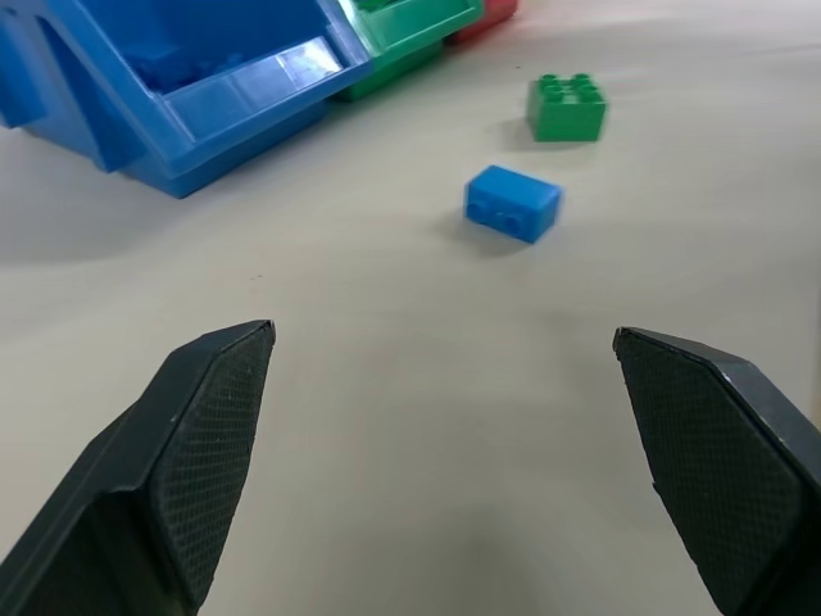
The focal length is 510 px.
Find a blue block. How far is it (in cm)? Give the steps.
Location: (508, 202)
Opposite edges: (467, 189), (555, 218)
Size in pixels = sqrt((555 - 467)^2 + (218 - 189)^2) = 93 px
Actual size: about 3.5 cm
Depth = focal length * actual size / size in pixels = 510 * 3.5 / 93 = 19.2 cm
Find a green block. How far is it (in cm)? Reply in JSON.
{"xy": [566, 108], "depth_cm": 23.9}
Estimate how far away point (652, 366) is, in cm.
8.7
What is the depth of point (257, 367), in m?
0.091
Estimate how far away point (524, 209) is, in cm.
18.2
